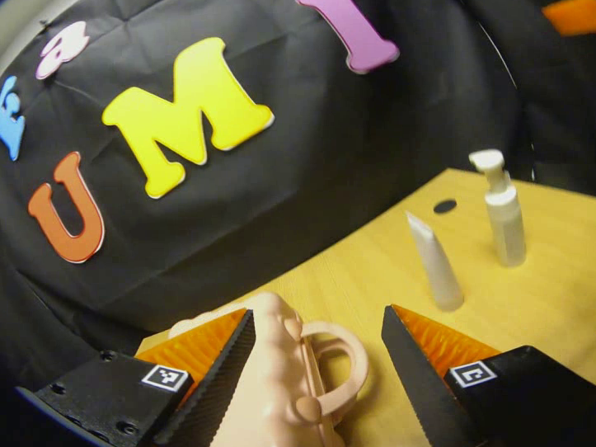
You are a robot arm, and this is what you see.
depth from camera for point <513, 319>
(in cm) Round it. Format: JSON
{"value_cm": 21}
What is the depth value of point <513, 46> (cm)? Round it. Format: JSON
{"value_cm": 32}
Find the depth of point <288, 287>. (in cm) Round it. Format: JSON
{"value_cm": 56}
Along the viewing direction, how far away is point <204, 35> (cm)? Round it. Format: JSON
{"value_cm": 42}
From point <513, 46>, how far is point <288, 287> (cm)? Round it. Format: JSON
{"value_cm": 88}
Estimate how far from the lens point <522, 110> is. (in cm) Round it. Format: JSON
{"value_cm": 47}
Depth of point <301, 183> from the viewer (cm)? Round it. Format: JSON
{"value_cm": 56}
